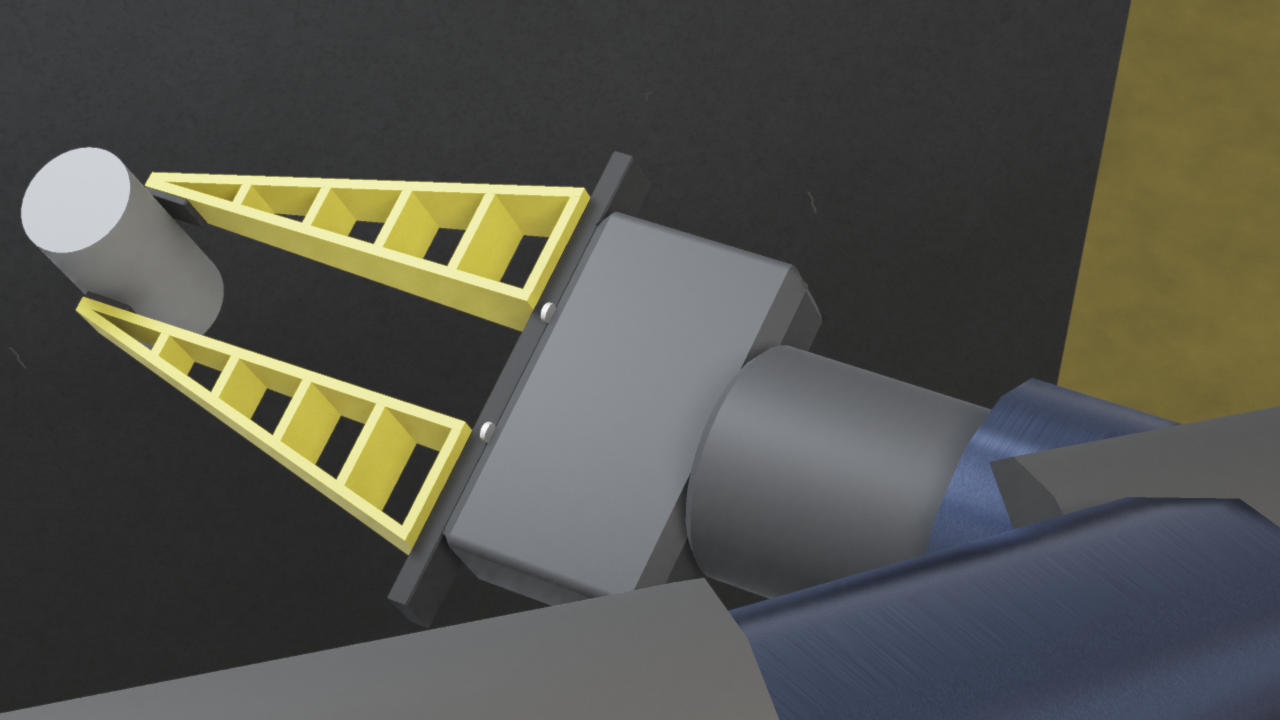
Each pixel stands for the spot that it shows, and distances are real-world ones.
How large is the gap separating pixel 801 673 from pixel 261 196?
1.111 feet

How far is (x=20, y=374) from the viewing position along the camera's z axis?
4.088 feet

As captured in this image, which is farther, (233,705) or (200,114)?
(200,114)

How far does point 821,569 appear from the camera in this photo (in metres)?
0.72

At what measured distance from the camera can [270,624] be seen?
4.599ft

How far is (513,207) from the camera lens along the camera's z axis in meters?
0.80

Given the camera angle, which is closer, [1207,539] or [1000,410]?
[1207,539]

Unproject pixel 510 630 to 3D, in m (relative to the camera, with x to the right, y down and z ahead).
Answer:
(-0.020, 0.041, 0.481)

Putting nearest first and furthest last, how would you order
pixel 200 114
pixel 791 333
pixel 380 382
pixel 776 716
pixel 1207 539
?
pixel 776 716 < pixel 1207 539 < pixel 791 333 < pixel 200 114 < pixel 380 382

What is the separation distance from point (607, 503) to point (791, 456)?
52 millimetres

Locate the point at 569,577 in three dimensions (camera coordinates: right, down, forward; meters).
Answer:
(-0.017, 0.051, 0.739)

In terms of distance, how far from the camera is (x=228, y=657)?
140.9 cm

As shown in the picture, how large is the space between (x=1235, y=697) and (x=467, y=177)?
68.1 cm

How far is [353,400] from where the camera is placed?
786 millimetres

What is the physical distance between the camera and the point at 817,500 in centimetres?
71.3

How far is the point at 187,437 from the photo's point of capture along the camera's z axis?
1301 mm

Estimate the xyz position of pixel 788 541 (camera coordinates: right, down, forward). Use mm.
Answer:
(34, 41, 718)

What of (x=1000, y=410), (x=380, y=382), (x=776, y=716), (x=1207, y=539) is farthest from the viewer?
(x=380, y=382)

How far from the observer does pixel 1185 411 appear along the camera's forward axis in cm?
238.4

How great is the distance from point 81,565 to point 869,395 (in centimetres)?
68.2

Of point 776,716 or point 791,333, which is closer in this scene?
point 776,716

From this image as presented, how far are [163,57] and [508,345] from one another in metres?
0.23
